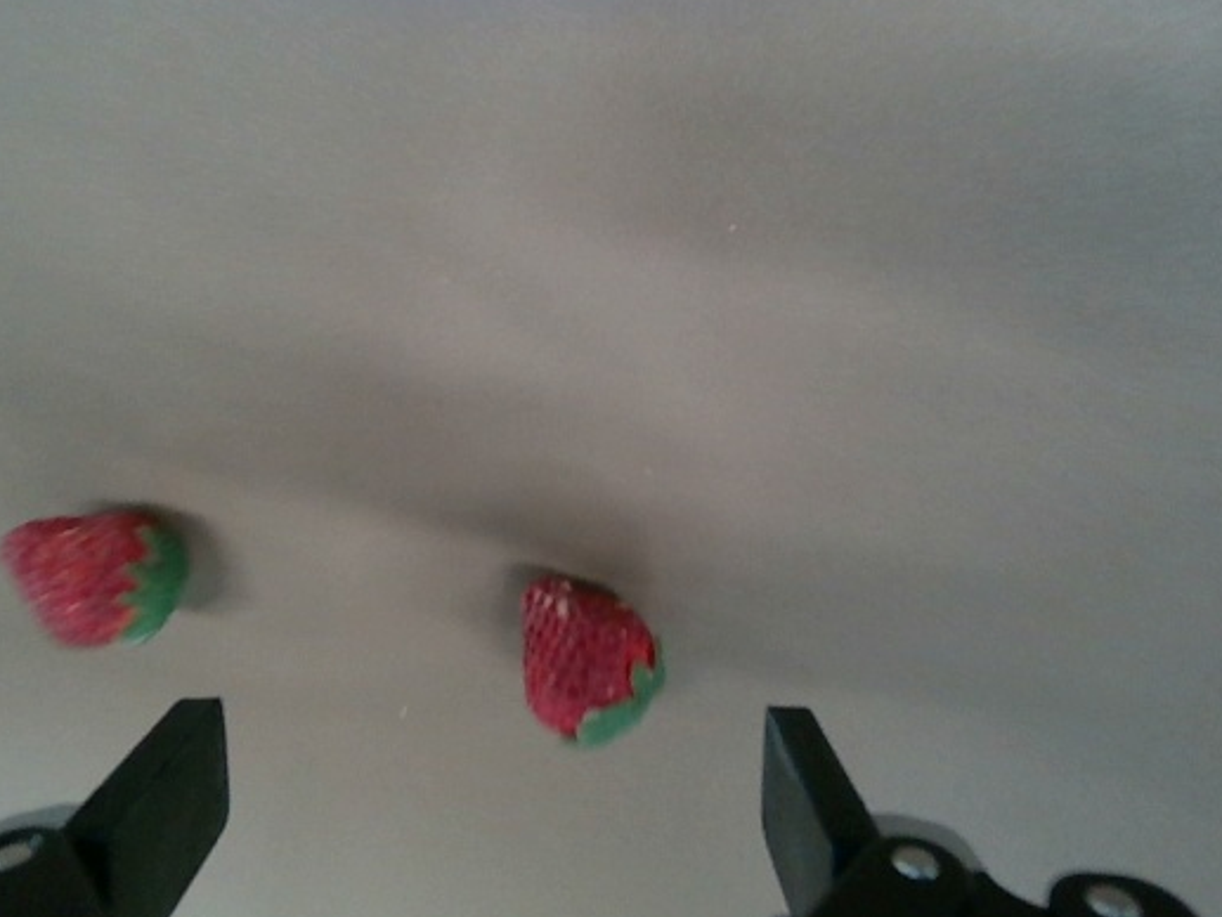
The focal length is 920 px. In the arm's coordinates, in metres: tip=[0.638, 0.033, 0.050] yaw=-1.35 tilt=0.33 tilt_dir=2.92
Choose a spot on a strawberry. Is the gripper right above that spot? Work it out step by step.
Strawberry: at (592, 655)
Going straight down, the gripper lands at: (548, 551)
Gap right in the image: about 0.012 m
Gap up in the image: about -0.014 m
Image right, in the arm's axes = (cos(yaw), sin(yaw)) = (cos(-1.35), sin(-1.35)) = (0.219, -0.976)
Image up, in the arm's axes = (-sin(yaw), cos(yaw)) = (0.976, 0.219)
Move = gap right * image right + gap up * image up = 0.012 * (0.219, -0.976) + (-0.014) * (0.976, 0.219) = (-0.011, -0.015) m
Goal = tip + move = (0.638, 0.033) + (-0.011, -0.015) = (0.627, 0.018) m
Length of the move = sqrt((-0.011)^2 + (-0.015)^2) = 0.019 m
Lined up (within 0.02 m)? 0.019 < 0.02, so yes
